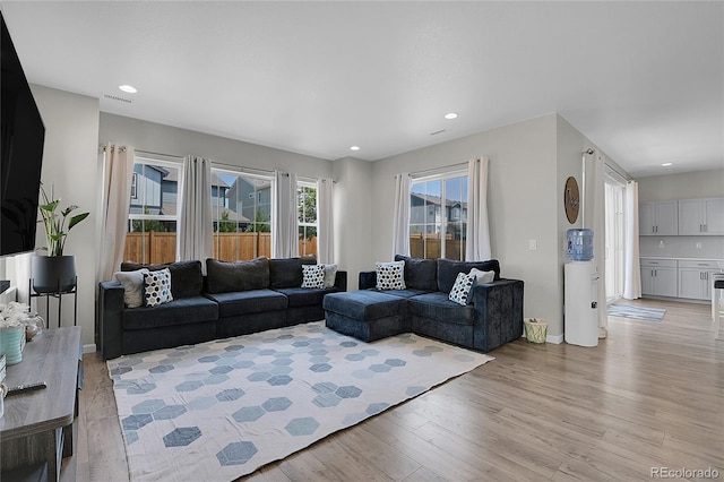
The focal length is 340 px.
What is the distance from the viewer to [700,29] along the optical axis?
7.58ft

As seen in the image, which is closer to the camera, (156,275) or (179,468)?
(179,468)

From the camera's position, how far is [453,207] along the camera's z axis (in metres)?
5.15

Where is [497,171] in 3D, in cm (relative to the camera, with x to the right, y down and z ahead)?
(177, -91, 441)

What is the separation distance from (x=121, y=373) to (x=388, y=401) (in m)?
2.30

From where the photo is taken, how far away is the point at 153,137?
4.21 metres

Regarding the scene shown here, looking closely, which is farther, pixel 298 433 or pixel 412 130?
pixel 412 130

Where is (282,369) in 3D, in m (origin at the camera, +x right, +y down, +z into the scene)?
(-0.71, 1.15, 3.02)

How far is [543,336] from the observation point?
389cm

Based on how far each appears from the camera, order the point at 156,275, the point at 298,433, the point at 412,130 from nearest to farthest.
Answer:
the point at 298,433, the point at 156,275, the point at 412,130

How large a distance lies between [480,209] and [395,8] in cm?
293

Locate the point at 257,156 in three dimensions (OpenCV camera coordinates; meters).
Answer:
(-1.61, -1.29, 5.17)

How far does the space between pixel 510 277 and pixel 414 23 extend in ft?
10.5

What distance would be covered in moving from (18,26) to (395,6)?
258 cm

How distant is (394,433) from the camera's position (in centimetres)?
207

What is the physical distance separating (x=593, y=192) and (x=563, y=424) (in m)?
3.53

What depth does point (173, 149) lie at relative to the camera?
4.38m

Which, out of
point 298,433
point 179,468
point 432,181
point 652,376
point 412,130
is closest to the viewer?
point 179,468

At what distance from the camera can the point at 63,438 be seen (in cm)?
183

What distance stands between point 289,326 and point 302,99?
281cm

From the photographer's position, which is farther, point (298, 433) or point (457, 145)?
point (457, 145)

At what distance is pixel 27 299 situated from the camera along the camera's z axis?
304cm

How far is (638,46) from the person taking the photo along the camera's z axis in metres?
2.51
